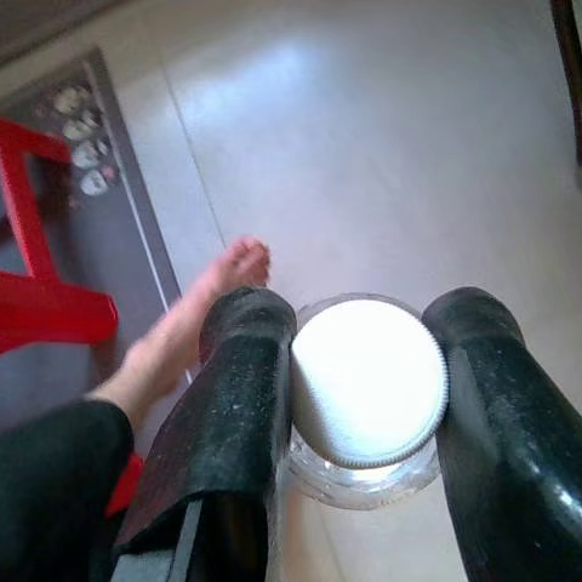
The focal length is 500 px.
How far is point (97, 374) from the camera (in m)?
0.738
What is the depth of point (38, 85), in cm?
82.7
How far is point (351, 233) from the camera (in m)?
0.681
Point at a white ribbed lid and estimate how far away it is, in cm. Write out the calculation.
Position in the image: (367, 364)
Edges: (368, 299), (371, 465)
Apparent span = √((371 - 368)² + (465 - 299)²) = 166 px
Actual span ≈ 2.7 cm
Distance = focal length · actual span / apparent span = 500 · 2.7 / 166 = 8.1 cm
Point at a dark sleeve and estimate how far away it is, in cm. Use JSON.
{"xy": [18, 502], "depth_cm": 31.4}
